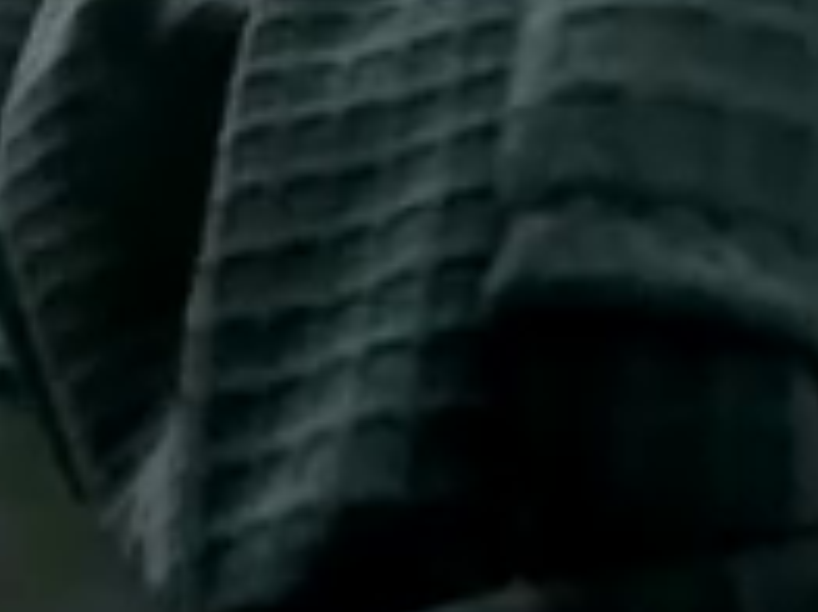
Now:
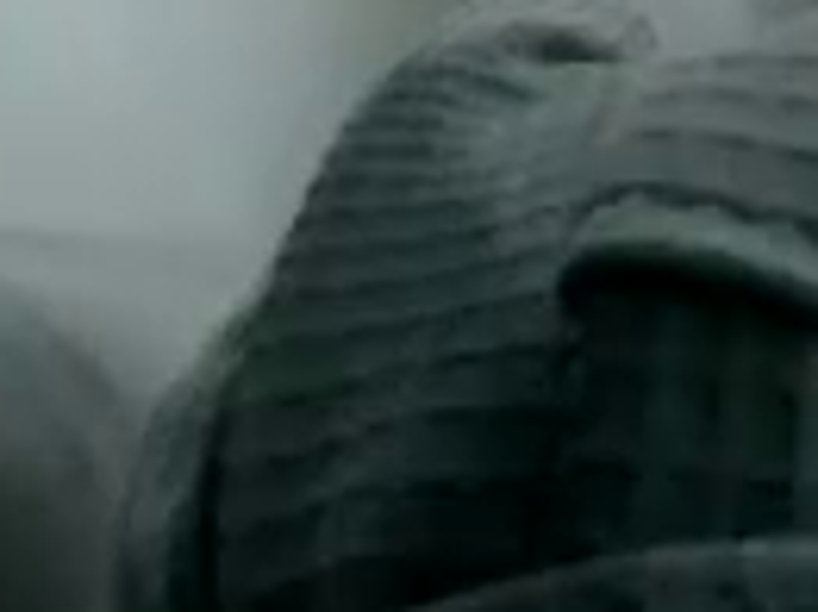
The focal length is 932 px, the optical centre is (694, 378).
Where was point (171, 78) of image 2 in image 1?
out of view
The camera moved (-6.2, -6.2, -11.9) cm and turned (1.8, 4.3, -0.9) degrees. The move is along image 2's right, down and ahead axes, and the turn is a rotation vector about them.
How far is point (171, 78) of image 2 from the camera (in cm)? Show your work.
Same point in image 1: out of view, so can't triangulate
Depth by eye: about 38.6 cm
